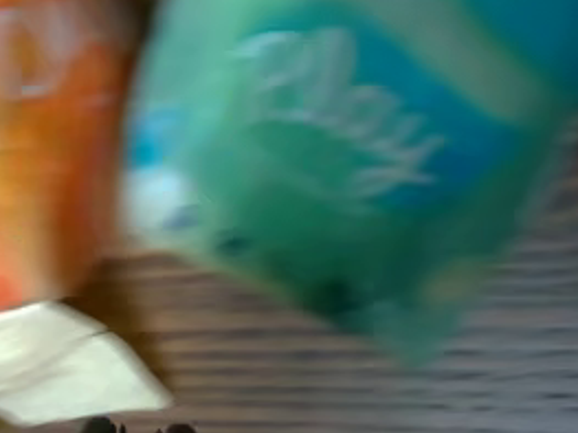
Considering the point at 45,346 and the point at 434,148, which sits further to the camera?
the point at 45,346

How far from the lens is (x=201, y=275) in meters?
0.136

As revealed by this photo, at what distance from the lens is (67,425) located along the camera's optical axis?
0.523 feet

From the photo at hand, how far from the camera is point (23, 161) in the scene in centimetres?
8.3

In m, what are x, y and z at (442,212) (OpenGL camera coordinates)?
(0.018, 0.001, -0.090)

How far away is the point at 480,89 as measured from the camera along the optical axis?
0.084m

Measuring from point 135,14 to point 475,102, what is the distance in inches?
2.49

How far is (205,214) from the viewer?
0.317ft

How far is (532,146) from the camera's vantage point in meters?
0.087

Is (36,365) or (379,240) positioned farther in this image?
(36,365)

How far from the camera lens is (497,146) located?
86mm

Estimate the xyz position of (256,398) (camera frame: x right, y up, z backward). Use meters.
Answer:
(-0.007, -0.036, -0.143)

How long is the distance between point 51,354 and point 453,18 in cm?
9.2

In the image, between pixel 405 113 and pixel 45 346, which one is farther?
pixel 45 346

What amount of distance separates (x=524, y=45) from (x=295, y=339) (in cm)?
7.2

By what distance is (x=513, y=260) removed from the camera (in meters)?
0.121

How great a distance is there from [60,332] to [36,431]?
0.171 ft

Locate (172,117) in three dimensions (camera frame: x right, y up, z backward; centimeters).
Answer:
(-1.6, 1.3, -9.5)

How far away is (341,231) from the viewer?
9.2cm

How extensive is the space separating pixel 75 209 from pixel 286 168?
0.028 metres
